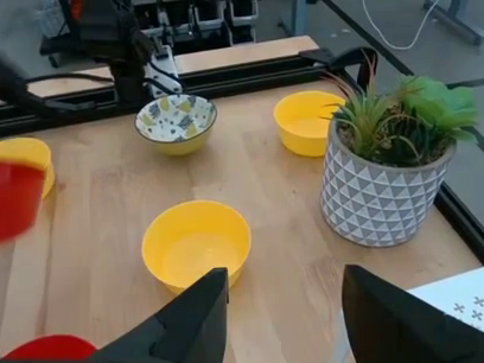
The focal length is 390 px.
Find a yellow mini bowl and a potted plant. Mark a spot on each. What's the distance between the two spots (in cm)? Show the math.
Yellow mini bowl: at (176, 119), depth ≈ 59.9 cm
Potted plant: at (397, 129), depth ≈ 36.4 cm
Gap in the image plane ≈ 26.2 cm
Depth gap = 59.9 − 36.4 = 23.5 cm
Distance = √(gap in the image plane² + depth gap²) = √(26.2² + 23.5²) = 35.2 cm
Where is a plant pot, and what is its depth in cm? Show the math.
Pixel: (376, 199)
Edges: (323, 178), (433, 200)
Size in the image = √((433 − 323)² + (200 − 178)²) = 112 px
True size ≈ 11.8 cm
Distance from the camera = focal length × true size / size in the image = 390 × 11.8 / 112 = 41.1 cm
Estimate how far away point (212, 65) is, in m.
0.738
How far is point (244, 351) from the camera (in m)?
0.380
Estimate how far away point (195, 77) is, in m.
0.697
